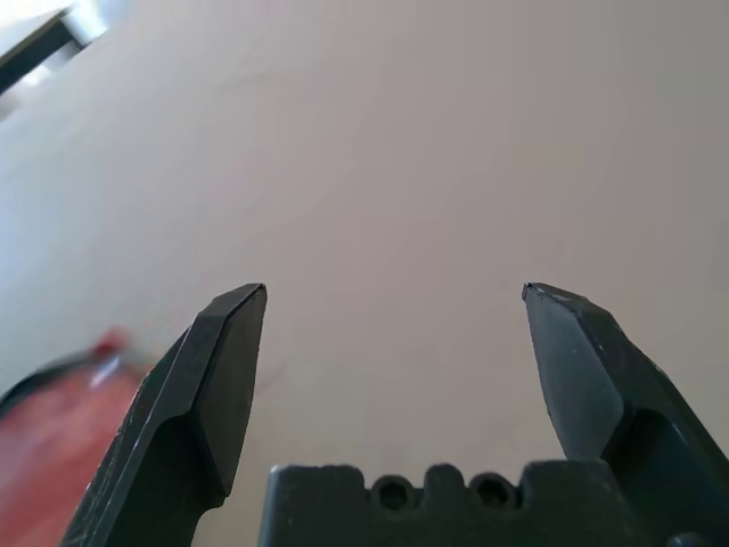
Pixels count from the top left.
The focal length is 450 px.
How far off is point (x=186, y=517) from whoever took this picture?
3.1 inches, roughly.
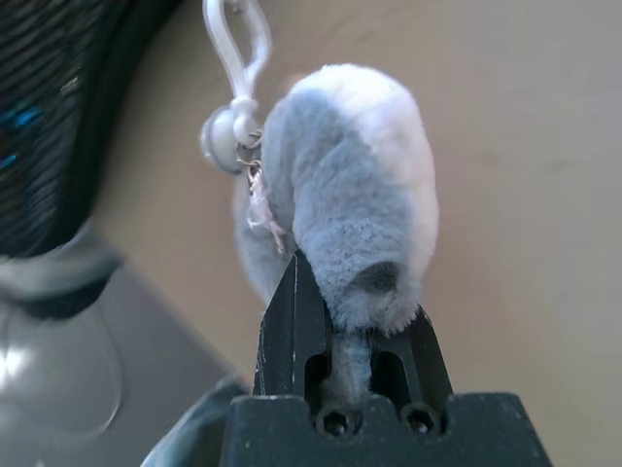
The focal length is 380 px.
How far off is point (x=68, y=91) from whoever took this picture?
5.2 inches, roughly.
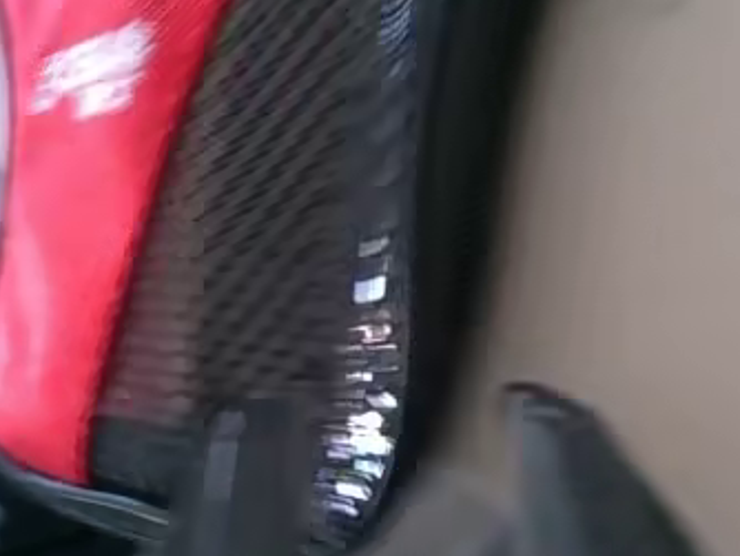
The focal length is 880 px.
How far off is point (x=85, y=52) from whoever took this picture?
6.5 inches, roughly.
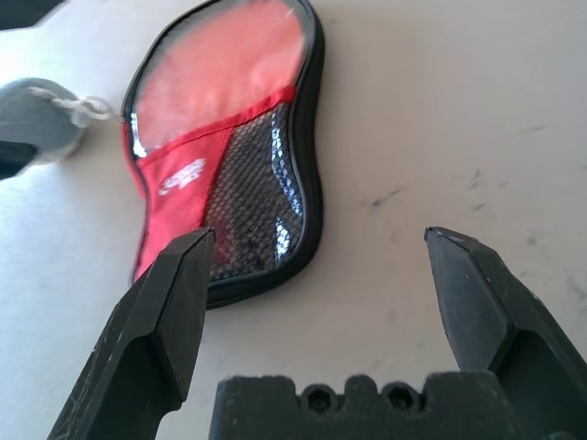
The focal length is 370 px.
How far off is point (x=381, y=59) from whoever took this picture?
9.6 inches, roughly.
